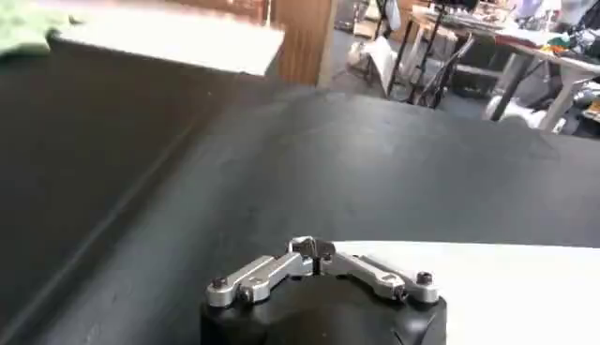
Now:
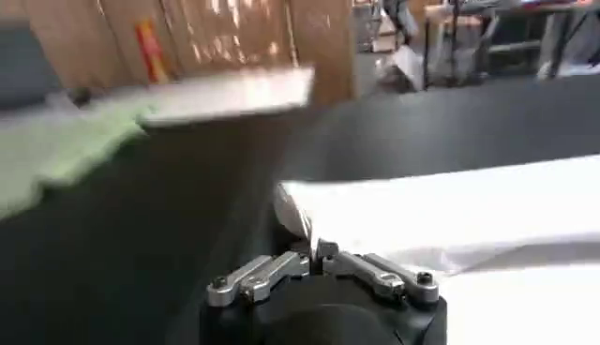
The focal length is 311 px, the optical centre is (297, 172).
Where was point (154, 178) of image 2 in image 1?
[35, 113]
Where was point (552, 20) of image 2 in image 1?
[513, 59]
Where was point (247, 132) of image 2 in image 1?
[181, 86]
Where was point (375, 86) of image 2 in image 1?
[343, 70]
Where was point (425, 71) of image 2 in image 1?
[395, 69]
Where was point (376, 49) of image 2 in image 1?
[356, 32]
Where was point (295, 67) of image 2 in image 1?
[266, 25]
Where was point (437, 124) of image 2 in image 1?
[392, 139]
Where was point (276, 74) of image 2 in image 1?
[242, 26]
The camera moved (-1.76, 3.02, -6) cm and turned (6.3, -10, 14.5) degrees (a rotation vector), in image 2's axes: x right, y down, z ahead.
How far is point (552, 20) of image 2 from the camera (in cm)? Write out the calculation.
Same point in image 1: (513, 59)
Lens distortion: small
Without the rotation = (513, 59) rotated by (-6.3, 10, -14.5) degrees = (555, 22)
Shift in x = 555 - 552 = 3 px, too small to triangulate
Depth by eye ~ 315.4 cm
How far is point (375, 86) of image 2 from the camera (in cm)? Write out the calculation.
Same point in image 1: (343, 70)
Lens distortion: small
Without the rotation = (343, 70) rotated by (-6.3, 10, -14.5) degrees = (374, 89)
Shift in y = 89 - 86 = 3 px, too small to triangulate
Depth by eye ~ 379.9 cm
